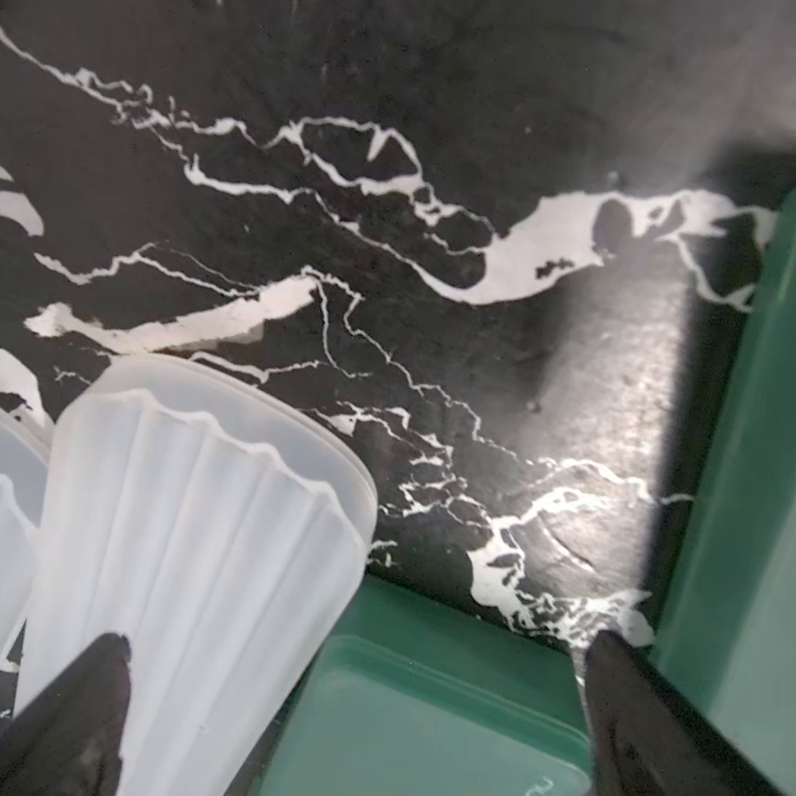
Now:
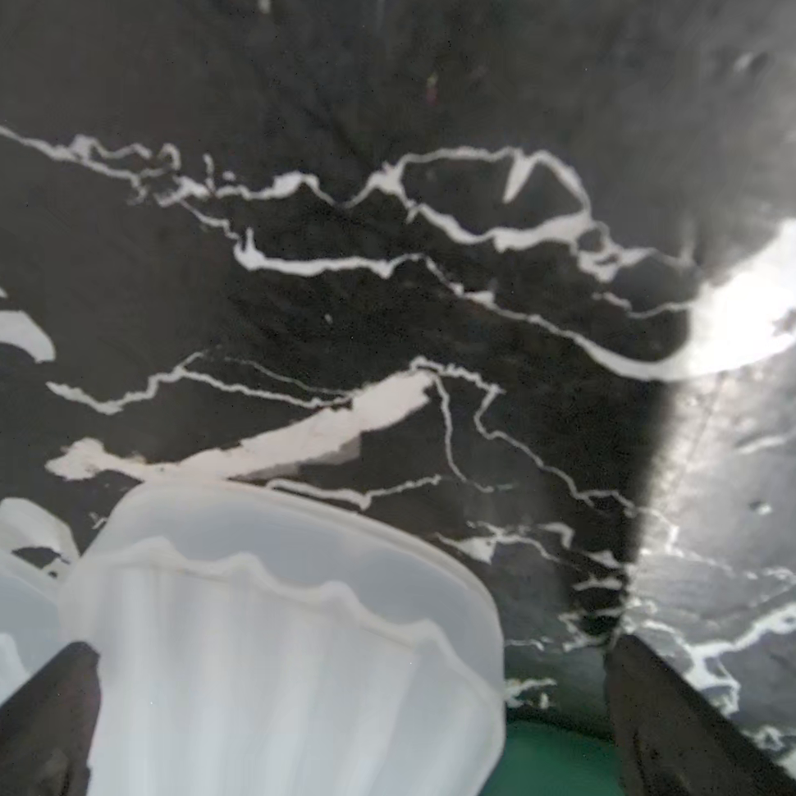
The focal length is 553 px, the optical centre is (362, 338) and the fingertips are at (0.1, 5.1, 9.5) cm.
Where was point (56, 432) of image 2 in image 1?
[36, 294]
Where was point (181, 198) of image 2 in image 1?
[150, 124]
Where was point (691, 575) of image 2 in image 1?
[490, 459]
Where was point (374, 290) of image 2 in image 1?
[279, 211]
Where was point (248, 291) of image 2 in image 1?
[191, 200]
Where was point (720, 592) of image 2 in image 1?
[509, 475]
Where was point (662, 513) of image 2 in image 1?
[470, 406]
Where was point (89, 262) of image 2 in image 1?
[78, 162]
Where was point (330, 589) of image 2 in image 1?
[262, 445]
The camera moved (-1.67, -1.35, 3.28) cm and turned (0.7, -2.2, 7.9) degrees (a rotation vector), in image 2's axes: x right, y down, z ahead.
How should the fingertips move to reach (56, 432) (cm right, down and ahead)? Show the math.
In image 1: (36, 294)
Lens distortion: small, but non-square pixels can throw off triangulation
Estimated depth: about 10.0 cm
Right of the camera = (x - centre x) * depth / focal length = (56 - 362) * 10.0 / 553 = -5.5 cm
Down from the camera = (y - centre y) * depth / focal length = (432 - 338) * 10.0 / 553 = 1.7 cm
Offset = (right, down, depth) - fingertips = (-5.5, 1.7, 10.0) - (0.1, 5.1, 9.5) = (-5.6, -3.4, 0.5) cm
Between the fingers? no
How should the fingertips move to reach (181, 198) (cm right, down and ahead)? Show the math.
In image 1: (150, 124)
Lens distortion: small, but non-square pixels can throw off triangulation
Estimated depth: about 7.5 cm
Right of the camera = (x - centre x) * depth / focal length = (181 - 362) * 7.5 / 553 = -2.5 cm
Down from the camera = (y - centre y) * depth / focal length = (198 - 338) * 7.5 / 553 = -1.9 cm
Offset = (right, down, depth) - fingertips = (-2.5, -1.9, 7.5) - (0.1, 5.1, 9.5) = (-2.6, -7.0, -2.0) cm
Between the fingers? no
